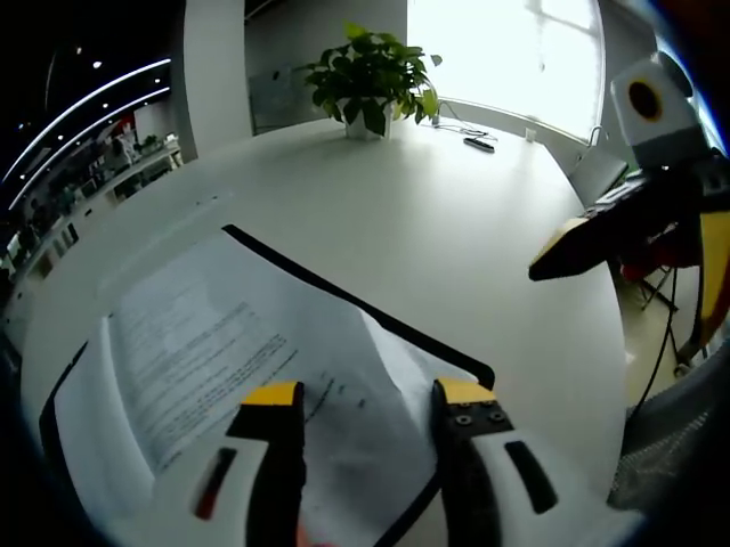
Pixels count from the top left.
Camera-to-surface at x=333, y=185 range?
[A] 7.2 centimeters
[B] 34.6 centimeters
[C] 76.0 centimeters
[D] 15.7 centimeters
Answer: B
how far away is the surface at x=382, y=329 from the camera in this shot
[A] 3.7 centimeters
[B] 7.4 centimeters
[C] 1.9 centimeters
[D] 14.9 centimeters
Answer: D
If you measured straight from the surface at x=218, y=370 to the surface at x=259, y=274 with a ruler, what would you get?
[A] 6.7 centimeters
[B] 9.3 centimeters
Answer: B
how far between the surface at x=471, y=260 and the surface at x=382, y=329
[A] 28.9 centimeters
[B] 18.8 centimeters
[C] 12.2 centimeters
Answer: C
